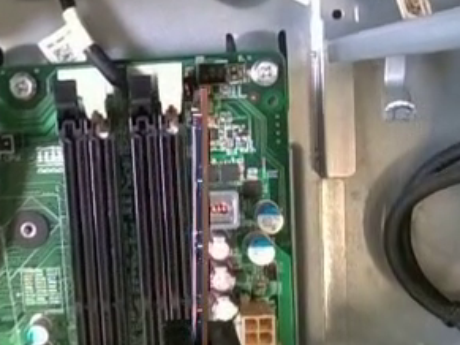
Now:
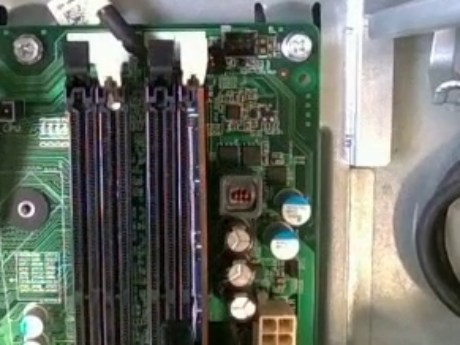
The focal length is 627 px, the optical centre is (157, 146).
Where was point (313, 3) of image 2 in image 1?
[279, 31]
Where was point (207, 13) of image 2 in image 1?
[183, 45]
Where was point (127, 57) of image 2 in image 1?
[111, 90]
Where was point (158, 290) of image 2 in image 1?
[150, 297]
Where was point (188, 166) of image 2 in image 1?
[172, 185]
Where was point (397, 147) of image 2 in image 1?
[362, 158]
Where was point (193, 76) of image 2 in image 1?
[171, 106]
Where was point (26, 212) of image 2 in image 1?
[28, 233]
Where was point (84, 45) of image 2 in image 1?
[72, 83]
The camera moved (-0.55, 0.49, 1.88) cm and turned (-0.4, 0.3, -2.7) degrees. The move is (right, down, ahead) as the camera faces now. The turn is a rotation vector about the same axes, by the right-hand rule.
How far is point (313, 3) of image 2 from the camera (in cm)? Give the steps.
Match in image 1: (279, 31)
Lens distortion: small
Without the rotation = (279, 31) rotated by (0.4, -0.3, 2.7) degrees = (281, 32)
Shift in x = 281 - 313 = -32 px
Pixels from centre = 281 - 157 = 124 px
Depth = (focal length * move right - pixels from centre * move ahead) / shift = (627 * (-0.55) - 124 * 1.88) / (-32) = (-344.85 - 233.12) / (-32) = -577.97 / (-32) = 18.1 cm
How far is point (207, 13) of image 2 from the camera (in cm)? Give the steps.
Match in image 1: (183, 45)
Lens distortion: small
Without the rotation = (183, 45) rotated by (0.4, -0.3, 2.7) degrees = (185, 42)
Shift in y = 42 - 13 = 29 px
Pixels from centre = 42 - 146 = -104 px
Depth = (focal length * move down - pixels from centre * move ahead) / shift = (627 * 0.49 - (-104) * 1.88) / 29 = (307.23 - (-195.52)) / 29 = 502.75 / 29 = 17.3 cm
